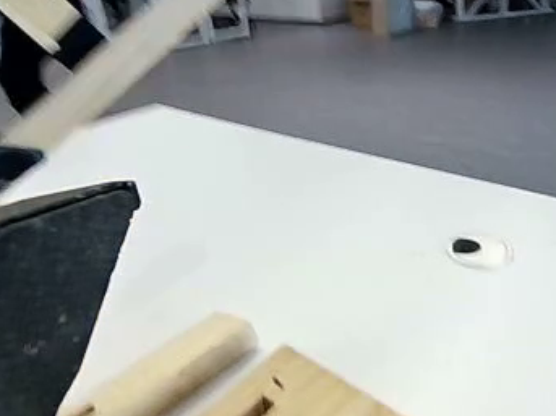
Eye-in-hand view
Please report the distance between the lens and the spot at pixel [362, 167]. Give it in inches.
About 23.4in.
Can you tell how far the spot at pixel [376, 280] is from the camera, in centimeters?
That's 39.3cm.
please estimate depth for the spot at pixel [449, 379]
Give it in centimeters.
Around 29.5cm.
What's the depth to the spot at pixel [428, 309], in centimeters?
Close to 35.4cm.
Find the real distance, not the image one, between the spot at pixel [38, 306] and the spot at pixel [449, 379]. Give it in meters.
Just about 0.274m.
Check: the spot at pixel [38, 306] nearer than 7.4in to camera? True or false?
true
